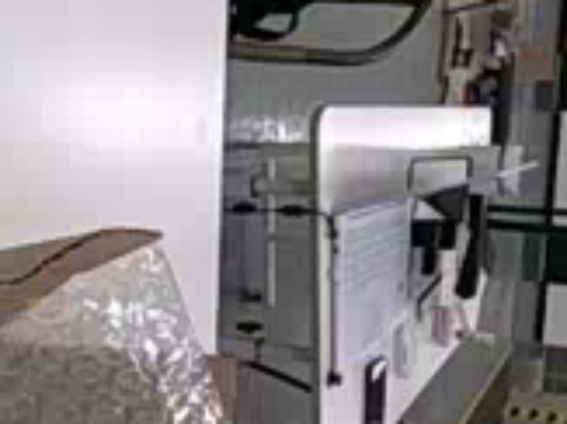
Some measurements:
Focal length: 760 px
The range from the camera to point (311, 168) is 104 centimetres.
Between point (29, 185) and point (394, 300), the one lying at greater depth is point (394, 300).
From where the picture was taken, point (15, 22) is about 38 centimetres away.
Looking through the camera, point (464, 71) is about 473 centimetres away.
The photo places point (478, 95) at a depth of 500 centimetres.
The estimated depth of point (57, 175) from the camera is 41 centimetres.
